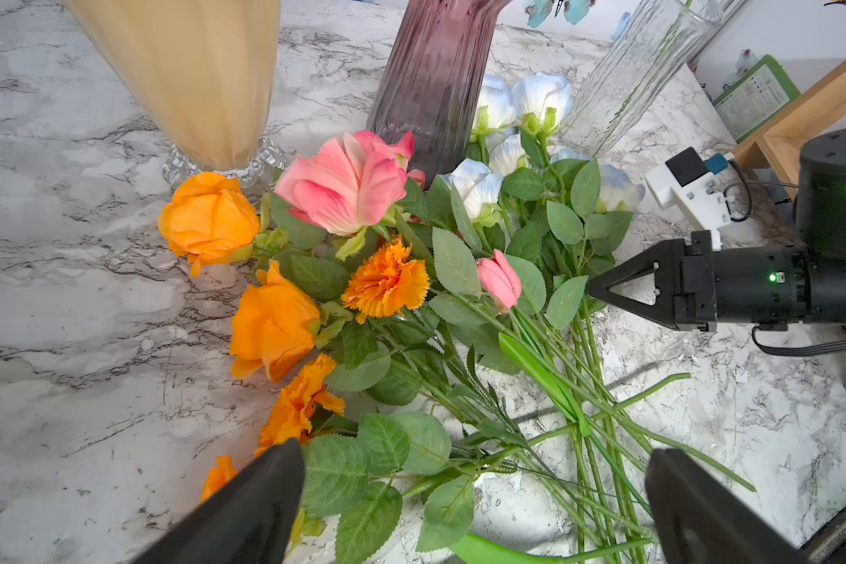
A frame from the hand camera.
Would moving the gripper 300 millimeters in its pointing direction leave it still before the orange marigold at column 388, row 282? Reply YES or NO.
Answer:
NO
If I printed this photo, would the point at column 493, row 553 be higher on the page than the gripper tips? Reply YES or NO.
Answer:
NO
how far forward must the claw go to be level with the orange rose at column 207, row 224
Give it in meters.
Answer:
0.178 meters
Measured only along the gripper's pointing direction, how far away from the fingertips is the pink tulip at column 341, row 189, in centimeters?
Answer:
16.3 centimeters
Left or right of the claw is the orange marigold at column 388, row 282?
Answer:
Left
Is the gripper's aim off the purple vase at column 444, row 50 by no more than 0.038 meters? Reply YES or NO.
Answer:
NO
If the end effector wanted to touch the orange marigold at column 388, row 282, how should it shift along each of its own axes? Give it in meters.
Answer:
Left by 0.057 meters; down by 0.042 meters; forward by 0.153 meters
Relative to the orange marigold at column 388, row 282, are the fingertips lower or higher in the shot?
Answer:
Lower
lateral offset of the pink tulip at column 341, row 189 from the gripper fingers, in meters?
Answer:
Left by 0.083 meters
